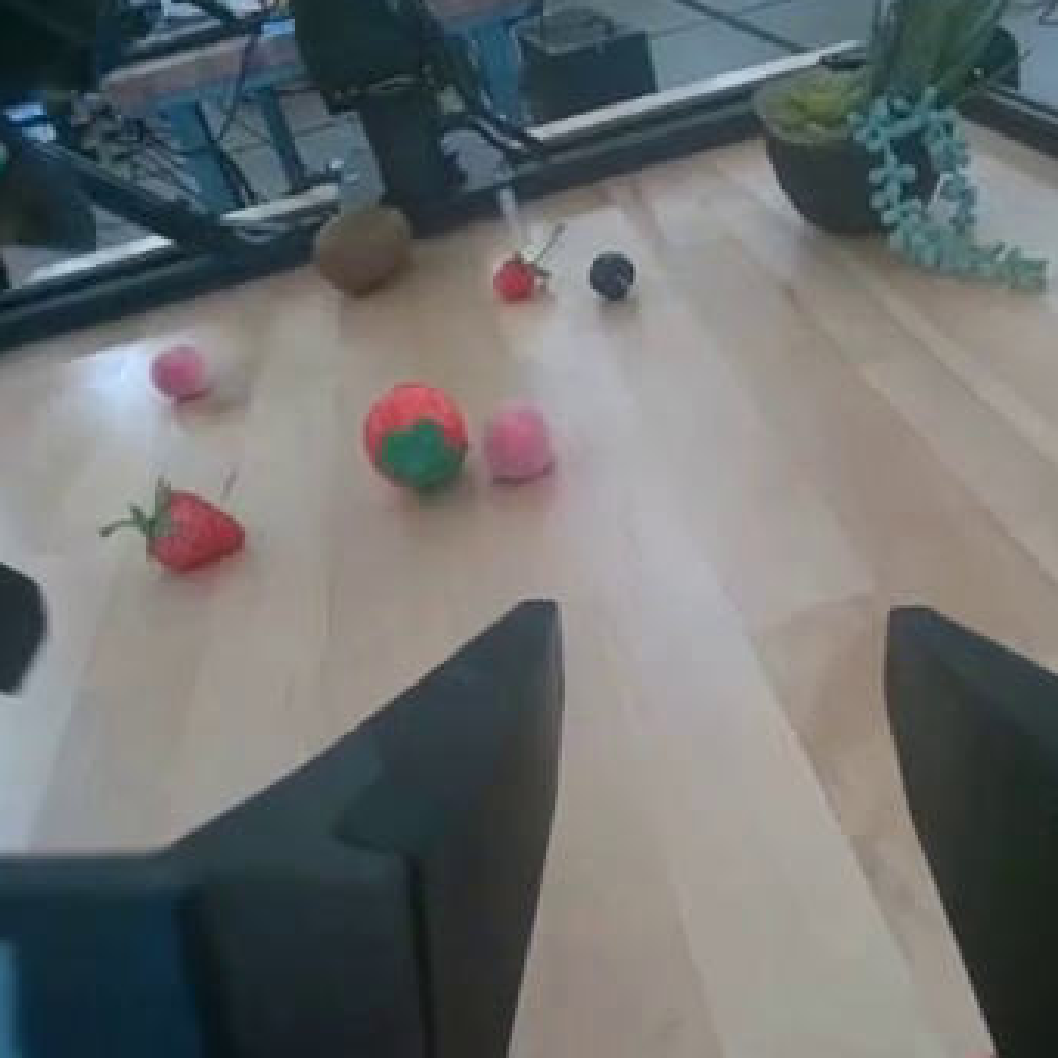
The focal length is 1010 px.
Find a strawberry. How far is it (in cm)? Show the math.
Position in the image: (190, 532)
Edges: (158, 564), (194, 495)
Apparent size = sqrt((194 - 158)^2 + (564 - 495)^2) = 78 px
Physical size: about 3.1 cm
Distance = focal length * physical size / apparent size = 1010 * 3.1 / 78 = 40.1 cm
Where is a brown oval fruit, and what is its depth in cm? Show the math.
Position in the image: (364, 246)
Edges: (331, 280), (399, 212)
Apparent size = sqrt((399 - 331)^2 + (280 - 212)^2) = 96 px
Physical size: about 5.9 cm
Distance = focal length * physical size / apparent size = 1010 * 5.9 / 96 = 62.1 cm
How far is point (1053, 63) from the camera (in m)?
3.086
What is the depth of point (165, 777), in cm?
31.3
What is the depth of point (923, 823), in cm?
9.7
